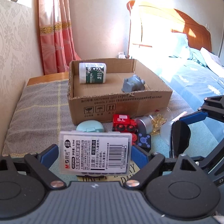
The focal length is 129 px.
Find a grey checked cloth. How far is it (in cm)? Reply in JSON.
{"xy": [39, 103], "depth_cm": 35.0}
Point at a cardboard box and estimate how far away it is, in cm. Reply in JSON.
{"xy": [130, 105], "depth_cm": 27.9}
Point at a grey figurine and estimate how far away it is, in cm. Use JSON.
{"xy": [134, 82], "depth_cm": 33.1}
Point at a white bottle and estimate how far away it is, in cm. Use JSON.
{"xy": [93, 73], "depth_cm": 37.7}
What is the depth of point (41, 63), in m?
0.832
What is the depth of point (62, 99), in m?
0.372
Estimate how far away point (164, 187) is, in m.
0.050
